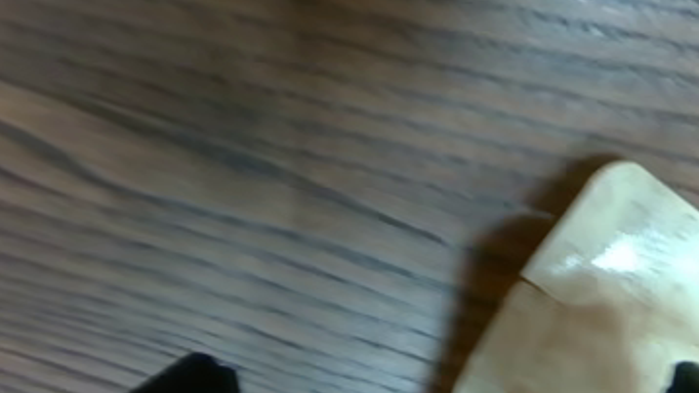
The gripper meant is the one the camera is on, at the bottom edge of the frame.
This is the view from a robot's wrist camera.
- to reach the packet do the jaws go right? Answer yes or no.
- Yes
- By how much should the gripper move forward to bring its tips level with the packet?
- 19 mm
